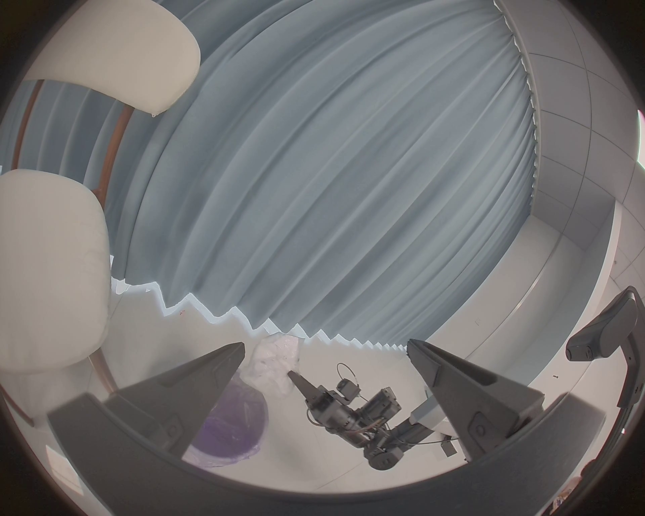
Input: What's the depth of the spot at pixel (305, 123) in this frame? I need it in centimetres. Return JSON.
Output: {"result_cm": 45.0}
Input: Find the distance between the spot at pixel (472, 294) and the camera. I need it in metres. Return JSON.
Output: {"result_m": 1.891}
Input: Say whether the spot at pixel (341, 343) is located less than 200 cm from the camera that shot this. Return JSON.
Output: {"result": true}
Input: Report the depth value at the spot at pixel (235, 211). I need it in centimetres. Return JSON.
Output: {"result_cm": 52.6}
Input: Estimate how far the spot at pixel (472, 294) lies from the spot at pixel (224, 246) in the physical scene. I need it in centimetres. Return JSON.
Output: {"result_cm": 279.2}
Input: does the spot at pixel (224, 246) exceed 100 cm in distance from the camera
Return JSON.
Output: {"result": false}
